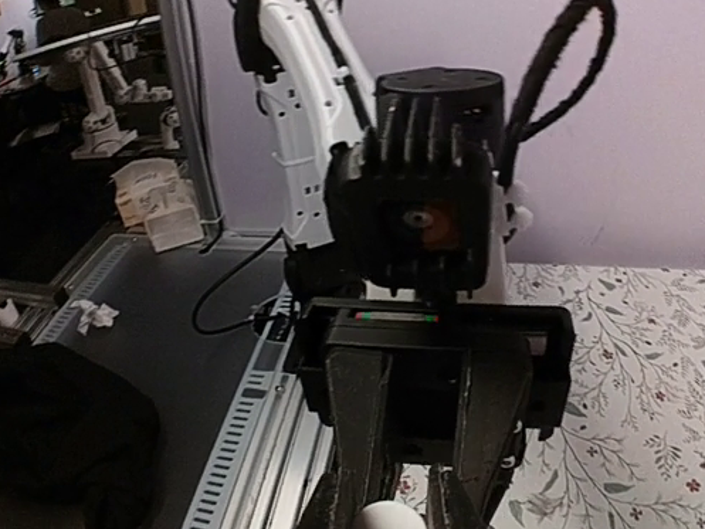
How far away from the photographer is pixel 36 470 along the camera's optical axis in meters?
0.424

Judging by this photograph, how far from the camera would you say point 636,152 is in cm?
64.0

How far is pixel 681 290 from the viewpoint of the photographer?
0.631 m

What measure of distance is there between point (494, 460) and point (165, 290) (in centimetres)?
69.2

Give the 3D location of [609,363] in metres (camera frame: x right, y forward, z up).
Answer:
(0.320, 0.540, -0.128)

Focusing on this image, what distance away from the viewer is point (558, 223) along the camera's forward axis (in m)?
0.738

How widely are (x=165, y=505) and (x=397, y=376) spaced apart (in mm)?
409

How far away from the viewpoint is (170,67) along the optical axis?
0.669 meters

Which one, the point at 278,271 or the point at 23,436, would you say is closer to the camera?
the point at 23,436

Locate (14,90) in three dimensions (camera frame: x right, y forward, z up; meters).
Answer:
(-2.321, 2.600, 1.145)

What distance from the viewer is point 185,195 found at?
2.723 feet

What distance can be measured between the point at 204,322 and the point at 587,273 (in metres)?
0.577

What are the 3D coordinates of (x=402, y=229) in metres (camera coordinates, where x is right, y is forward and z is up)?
(0.012, 0.119, 0.009)

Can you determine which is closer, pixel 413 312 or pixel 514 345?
pixel 514 345

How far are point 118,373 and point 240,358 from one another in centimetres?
17.2

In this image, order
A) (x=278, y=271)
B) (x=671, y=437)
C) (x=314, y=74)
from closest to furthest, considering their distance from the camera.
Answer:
(x=314, y=74) < (x=671, y=437) < (x=278, y=271)

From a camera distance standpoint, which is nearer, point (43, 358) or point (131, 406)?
point (131, 406)

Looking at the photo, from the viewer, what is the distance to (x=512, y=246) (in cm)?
78.0

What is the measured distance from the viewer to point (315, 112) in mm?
323

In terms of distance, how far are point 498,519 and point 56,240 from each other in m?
2.747

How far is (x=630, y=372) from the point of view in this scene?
0.523m

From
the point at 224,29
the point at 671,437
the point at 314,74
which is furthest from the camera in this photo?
the point at 224,29

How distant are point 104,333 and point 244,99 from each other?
16.34 inches
